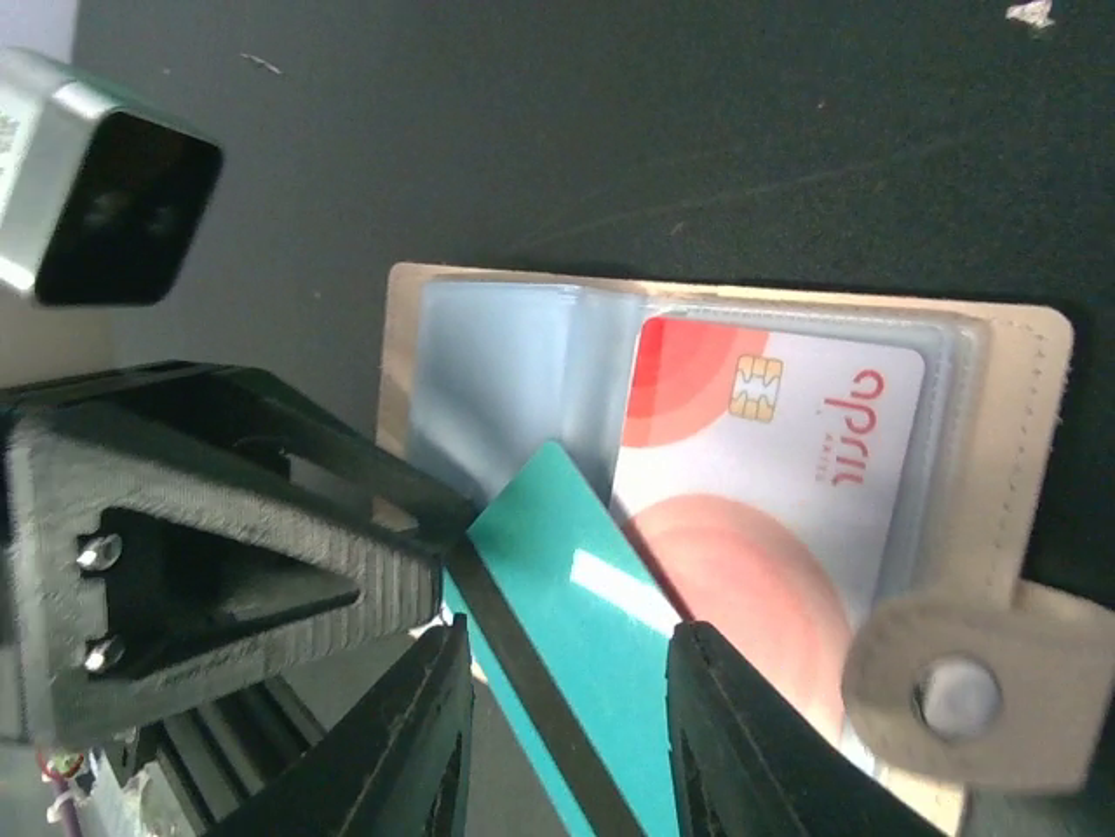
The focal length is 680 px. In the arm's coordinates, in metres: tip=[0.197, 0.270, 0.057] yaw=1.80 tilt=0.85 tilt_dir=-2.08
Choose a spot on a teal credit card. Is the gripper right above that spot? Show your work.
Teal credit card: pixel (594, 614)
Spot straight below the gripper: (717, 610)
Offset right in the image ≈ -0.027 m
Offset up in the image ≈ -0.004 m
Image right, in the arm's axes = (cos(yaw), sin(yaw)) = (cos(1.80), sin(1.80)) = (-0.227, 0.974)
Image up, in the arm's axes = (-sin(yaw), cos(yaw)) = (-0.974, -0.227)
Move = offset right * image right + offset up * image up = -0.027 * (-0.227, 0.974) + (-0.004) * (-0.974, -0.227) = (0.010, -0.025) m
New position = tip + move = (0.197, 0.270) + (0.010, -0.025) = (0.207, 0.245) m
Distance to move = sqrt(0.010^2 + (-0.025)^2) = 0.027 m
Lined up (within 0.02 m)? 0.027 >= 0.02, so no
